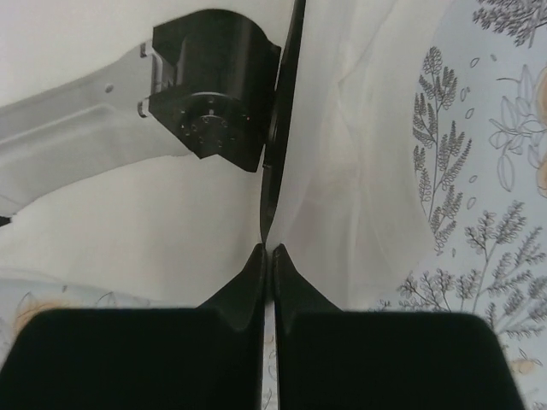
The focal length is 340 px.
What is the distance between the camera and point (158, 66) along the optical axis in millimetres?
154

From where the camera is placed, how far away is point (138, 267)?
184 mm

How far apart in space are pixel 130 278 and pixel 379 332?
0.179 metres

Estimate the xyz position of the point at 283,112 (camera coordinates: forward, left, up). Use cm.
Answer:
(16.2, -0.5, 4.6)

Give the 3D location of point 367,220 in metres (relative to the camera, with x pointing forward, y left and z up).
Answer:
(0.182, -0.051, -0.007)

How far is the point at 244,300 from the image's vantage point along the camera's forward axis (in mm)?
85

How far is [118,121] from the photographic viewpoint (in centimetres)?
16.1

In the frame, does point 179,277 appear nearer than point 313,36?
No

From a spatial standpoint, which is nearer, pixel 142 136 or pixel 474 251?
pixel 142 136

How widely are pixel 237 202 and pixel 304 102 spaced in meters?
0.060

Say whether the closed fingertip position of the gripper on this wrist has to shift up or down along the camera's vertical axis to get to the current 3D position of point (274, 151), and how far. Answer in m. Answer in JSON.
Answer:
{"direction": "up", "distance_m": 0.048}

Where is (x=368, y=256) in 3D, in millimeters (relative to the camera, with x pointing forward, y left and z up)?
(186, -53, -27)

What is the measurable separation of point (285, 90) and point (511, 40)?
116mm

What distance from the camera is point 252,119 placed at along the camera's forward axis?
15.3 centimetres

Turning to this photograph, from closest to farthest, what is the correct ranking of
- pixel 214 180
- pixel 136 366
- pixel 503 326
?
pixel 136 366
pixel 214 180
pixel 503 326

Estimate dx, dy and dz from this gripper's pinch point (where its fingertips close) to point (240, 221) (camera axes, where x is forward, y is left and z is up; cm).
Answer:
(2.9, 1.6, 1.2)

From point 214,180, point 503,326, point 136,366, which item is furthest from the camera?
point 503,326

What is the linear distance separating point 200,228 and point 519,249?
17.9 cm

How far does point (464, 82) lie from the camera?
6.63 inches

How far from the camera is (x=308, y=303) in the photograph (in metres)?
0.083

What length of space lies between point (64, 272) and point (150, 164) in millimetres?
78

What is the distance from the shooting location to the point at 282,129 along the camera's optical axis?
0.538 ft

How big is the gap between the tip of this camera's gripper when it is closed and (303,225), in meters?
0.035

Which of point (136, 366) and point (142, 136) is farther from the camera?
point (142, 136)

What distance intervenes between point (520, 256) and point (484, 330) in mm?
199

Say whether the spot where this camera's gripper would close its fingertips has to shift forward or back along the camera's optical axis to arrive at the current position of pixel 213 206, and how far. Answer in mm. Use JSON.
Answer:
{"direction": "forward", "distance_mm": 26}

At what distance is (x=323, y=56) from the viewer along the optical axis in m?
0.159
